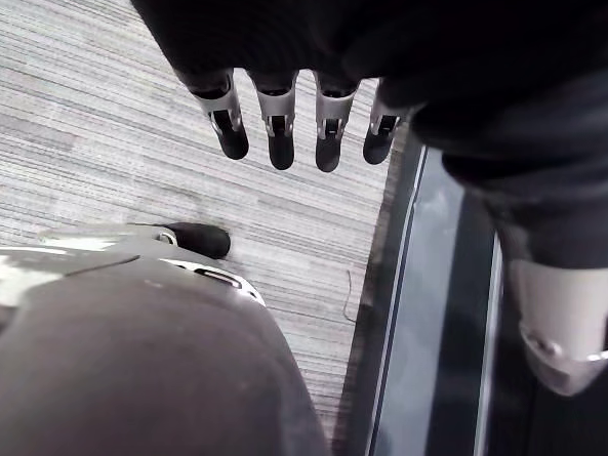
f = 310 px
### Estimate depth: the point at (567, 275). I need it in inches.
3

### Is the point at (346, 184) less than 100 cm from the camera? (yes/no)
yes

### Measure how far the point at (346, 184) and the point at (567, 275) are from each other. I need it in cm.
59

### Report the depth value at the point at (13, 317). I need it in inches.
3

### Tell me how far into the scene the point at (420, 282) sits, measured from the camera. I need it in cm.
52

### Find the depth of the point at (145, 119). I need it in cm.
56

